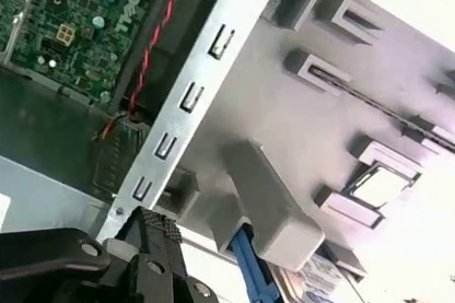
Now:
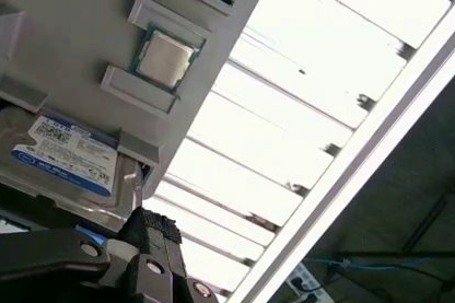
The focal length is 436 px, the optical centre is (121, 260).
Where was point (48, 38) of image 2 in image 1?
[279, 167]
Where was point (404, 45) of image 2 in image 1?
out of view
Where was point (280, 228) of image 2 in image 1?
out of view
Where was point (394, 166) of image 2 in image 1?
hidden
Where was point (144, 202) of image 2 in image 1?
[324, 291]
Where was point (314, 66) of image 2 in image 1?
out of view
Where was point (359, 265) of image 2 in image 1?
hidden
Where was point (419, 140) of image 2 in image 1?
out of view
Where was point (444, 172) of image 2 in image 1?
out of view
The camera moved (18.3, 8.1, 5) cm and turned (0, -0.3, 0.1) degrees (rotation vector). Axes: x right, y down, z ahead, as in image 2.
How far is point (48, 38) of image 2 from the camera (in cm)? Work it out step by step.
Match in image 1: (279, 167)
Lens distortion: small
Corrected for the turn = (279, 167) rotated by (0, 0.3, -0.1) degrees = (281, 167)
Parallax in x = 281 − 48 = 233 px
Pixels from centre = 281 − 121 = 160 px
Depth = (focal length × move right − pixels from centre × move ahead) ÷ parallax = (436 × 18.3 − 160 × 5) ÷ 233 = (7978.8 − 800) ÷ 233 = 7178.8 ÷ 233 = 30.8 cm
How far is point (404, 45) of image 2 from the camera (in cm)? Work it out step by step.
Match in image 1: out of view, so can't triangulate
Depth ≈ 30.6 cm
